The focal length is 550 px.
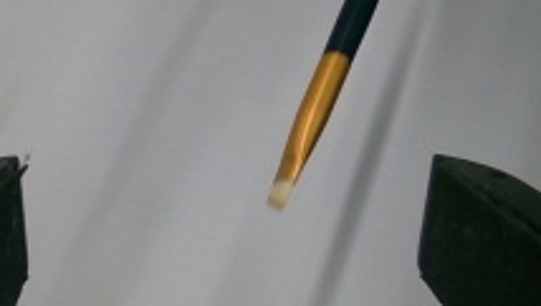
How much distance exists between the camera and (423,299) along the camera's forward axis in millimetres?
230

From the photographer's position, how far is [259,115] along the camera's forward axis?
25.5 centimetres

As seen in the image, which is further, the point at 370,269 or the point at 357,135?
the point at 357,135

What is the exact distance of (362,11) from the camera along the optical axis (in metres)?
0.154

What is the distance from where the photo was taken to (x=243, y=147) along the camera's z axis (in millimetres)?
249

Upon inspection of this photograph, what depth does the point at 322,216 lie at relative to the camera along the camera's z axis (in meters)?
0.240

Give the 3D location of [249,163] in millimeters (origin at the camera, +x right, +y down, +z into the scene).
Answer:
(-10, 4, 246)

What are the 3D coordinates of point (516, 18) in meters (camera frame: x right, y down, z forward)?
(0.111, -0.062, 0.278)

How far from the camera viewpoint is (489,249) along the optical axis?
0.090 meters

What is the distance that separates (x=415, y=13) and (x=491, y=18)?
34 mm

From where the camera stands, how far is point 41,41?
26.4cm

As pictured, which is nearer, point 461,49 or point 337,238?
point 337,238

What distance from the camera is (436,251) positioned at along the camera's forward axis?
10.3 centimetres

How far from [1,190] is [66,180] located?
0.166 m

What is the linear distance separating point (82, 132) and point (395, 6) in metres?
0.161

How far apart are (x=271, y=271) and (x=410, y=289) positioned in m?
0.055

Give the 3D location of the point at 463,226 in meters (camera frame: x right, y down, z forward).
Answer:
(0.031, 0.012, 0.096)

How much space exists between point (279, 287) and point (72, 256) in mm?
89

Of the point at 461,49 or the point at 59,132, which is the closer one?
the point at 59,132

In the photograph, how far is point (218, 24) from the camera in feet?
0.891
